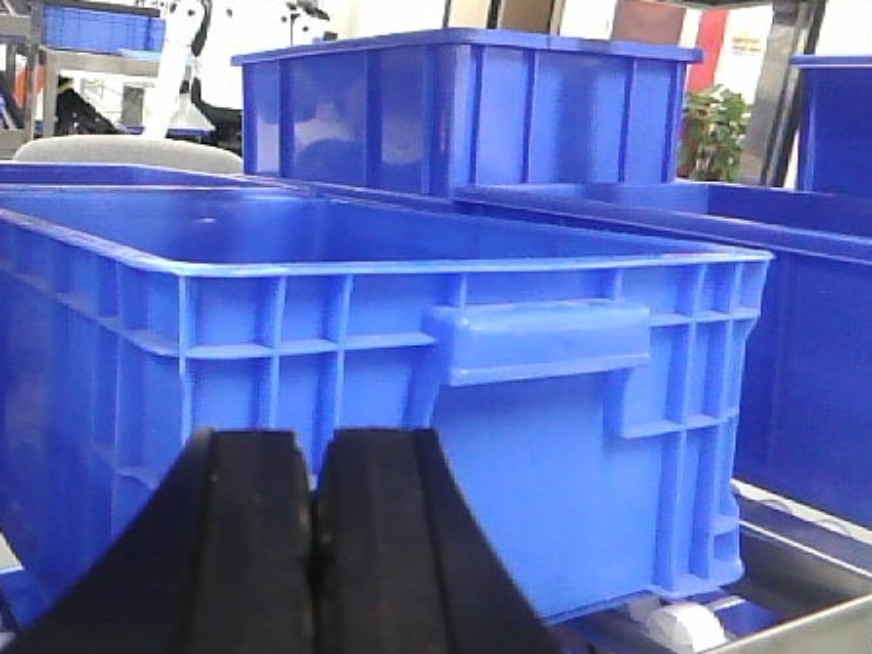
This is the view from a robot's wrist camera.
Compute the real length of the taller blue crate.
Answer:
around 541 mm
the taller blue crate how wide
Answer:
around 146 mm
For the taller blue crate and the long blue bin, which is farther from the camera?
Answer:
the taller blue crate
